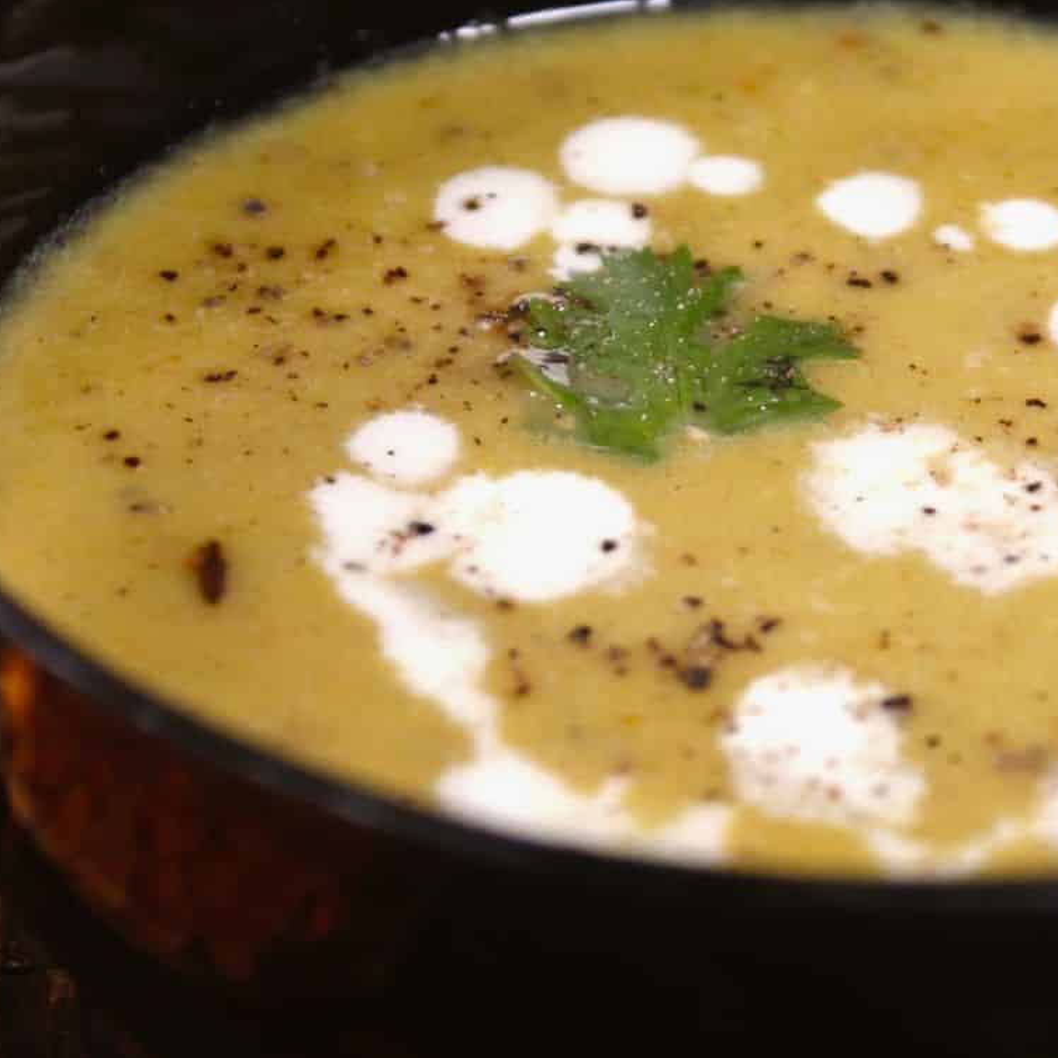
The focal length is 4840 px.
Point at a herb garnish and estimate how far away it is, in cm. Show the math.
Position in the image: (666, 352)
Opposite edges: (518, 334), (856, 356)
Size in the image = sqrt((856 - 518)^2 + (356 - 334)^2) = 339 px
True size: about 2.4 cm
Depth = focal length * true size / size in the image = 4840 * 2.4 / 339 = 34.3 cm
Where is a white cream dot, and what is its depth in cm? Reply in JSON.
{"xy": [946, 505], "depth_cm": 33.5}
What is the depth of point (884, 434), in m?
0.34
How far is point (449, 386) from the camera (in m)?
0.35
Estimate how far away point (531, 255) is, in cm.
36.3
